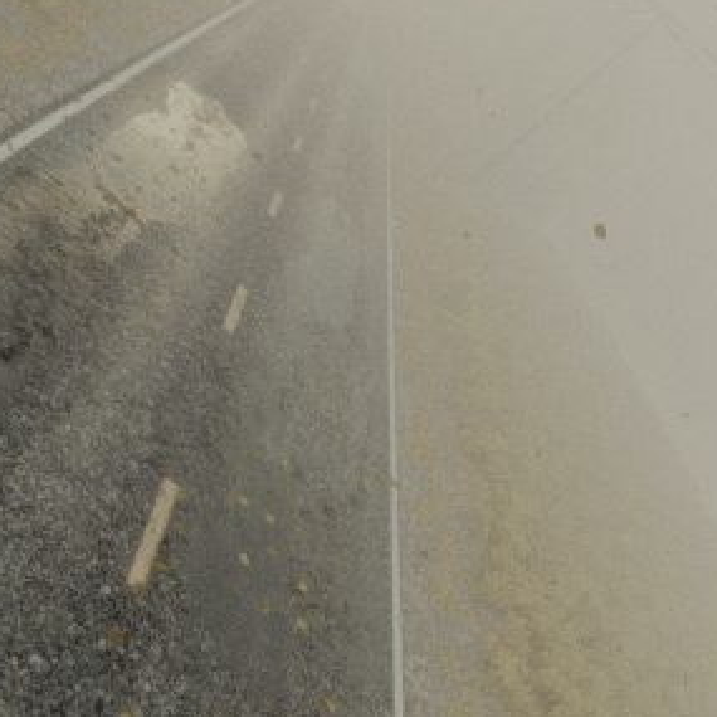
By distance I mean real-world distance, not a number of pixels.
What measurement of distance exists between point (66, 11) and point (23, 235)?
7836 millimetres

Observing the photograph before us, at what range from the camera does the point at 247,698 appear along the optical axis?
7222 mm

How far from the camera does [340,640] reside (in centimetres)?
893

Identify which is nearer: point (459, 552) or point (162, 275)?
point (162, 275)

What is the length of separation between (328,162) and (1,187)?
43.9 ft

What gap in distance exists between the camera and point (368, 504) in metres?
11.5

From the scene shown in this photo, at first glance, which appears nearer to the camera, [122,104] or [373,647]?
[373,647]

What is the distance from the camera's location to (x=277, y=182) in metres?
17.4

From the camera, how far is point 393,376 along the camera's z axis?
15766 millimetres

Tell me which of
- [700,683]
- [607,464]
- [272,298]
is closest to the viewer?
[272,298]

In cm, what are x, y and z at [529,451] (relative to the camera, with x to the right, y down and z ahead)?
(414, 225, 1953)

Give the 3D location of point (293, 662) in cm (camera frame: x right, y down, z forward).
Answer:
(-66, 305, 803)

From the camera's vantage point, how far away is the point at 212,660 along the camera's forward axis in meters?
7.17

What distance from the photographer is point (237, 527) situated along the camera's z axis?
8.68 meters

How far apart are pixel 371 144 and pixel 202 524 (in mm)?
22481

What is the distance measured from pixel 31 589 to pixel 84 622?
0.50 metres

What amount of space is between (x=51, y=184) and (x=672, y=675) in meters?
15.5

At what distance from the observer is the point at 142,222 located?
11407mm

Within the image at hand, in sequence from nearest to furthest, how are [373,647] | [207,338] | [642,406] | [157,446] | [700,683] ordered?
[157,446], [373,647], [207,338], [700,683], [642,406]

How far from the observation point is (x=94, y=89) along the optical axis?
1342 cm

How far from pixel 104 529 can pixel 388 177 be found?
22203 mm

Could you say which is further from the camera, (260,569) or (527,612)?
(527,612)
